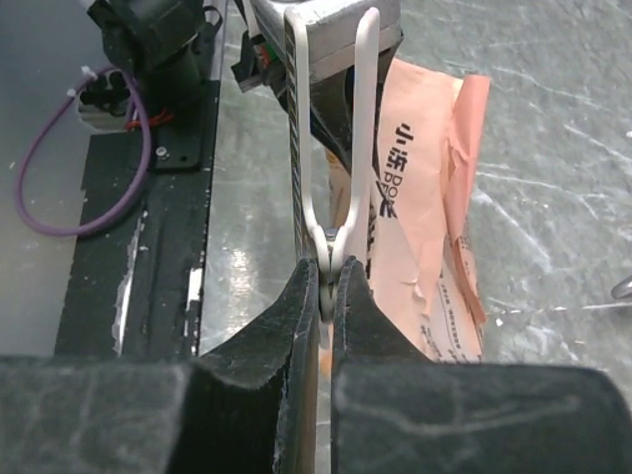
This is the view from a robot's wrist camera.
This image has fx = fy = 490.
<question>Tell me which of the spot at pixel <465, 121> and the spot at pixel <581, 361> is more distant from the lens.</question>
<answer>spot at pixel <581, 361></answer>
<question>What's the camera depth reading for the spot at pixel <483, 69> (millimetres)? No need to be exact. Digits only.</question>
<answer>529</answer>
<question>So how far away from us is the spot at pixel <159, 232> in this picture (millimetres)? No need to be exact. Digits only.</question>
<answer>466</answer>
<question>How far into the scene is the spot at pixel <280, 246>, counting from the camera (millimetres)? No need to be exact. Digits only.</question>
<answer>455</answer>
<question>What's the camera's distance to the spot at pixel <622, 218> (millimetres)? No need to be exact. Digits only.</question>
<answer>446</answer>
<question>How far do you reckon the spot at pixel <158, 169> is from the spot at pixel <465, 121> (millimetres)? No need to be exact. Digits only.</question>
<answer>306</answer>
<question>How far does the camera sit from the spot at pixel <158, 169> (millimetres)? No need to be exact. Digits only.</question>
<answer>490</answer>
